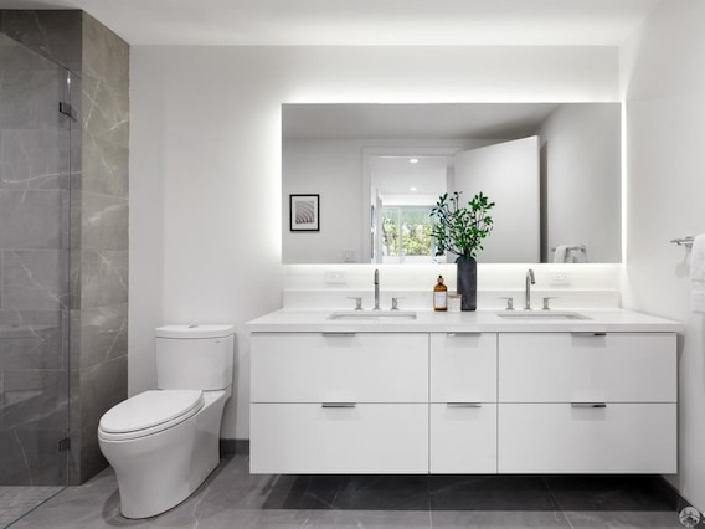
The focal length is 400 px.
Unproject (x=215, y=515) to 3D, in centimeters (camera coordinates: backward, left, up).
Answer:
(-183, 61, -113)

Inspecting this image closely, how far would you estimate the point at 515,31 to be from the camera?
2.18 m

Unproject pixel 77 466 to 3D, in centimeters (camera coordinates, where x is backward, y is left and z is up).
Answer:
(-210, 139, -102)

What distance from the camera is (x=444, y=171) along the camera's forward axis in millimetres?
2336

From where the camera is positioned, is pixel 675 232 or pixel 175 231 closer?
pixel 675 232

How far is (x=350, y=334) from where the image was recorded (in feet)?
5.80

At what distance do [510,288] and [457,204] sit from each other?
592mm

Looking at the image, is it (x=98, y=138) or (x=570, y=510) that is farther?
(x=98, y=138)

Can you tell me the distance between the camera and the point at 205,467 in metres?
2.13

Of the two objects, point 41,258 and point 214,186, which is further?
point 214,186

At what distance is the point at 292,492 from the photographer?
2.01m

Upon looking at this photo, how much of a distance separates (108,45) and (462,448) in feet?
9.09

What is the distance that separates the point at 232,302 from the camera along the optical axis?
2431 millimetres

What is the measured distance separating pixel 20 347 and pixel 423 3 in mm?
2479

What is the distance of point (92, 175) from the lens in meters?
2.16

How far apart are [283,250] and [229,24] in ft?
4.12

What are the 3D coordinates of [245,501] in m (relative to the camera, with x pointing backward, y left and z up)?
(-1.94, 0.51, -1.13)

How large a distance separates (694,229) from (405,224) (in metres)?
1.34

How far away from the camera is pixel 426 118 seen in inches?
91.8

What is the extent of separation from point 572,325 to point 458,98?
1.42 meters

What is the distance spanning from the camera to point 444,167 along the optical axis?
7.66ft
